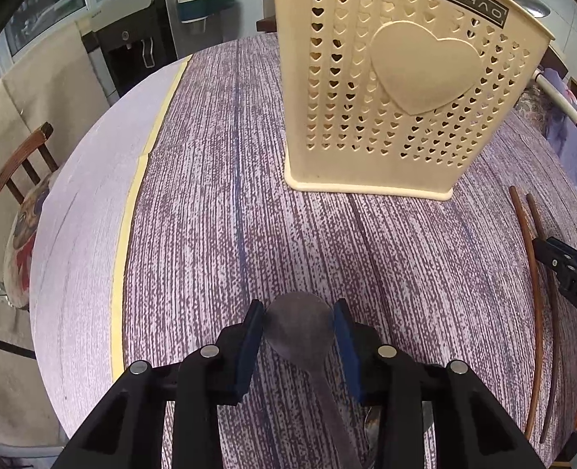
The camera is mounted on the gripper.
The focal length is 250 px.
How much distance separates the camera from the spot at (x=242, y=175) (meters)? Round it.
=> 0.18 m
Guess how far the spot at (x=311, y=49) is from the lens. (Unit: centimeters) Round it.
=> 8 cm
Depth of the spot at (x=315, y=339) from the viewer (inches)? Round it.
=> 5 in
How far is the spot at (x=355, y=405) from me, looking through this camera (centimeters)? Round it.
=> 10 cm
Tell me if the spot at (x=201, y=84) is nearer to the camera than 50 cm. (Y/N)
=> Y
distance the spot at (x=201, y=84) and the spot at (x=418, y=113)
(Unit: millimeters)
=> 280 mm
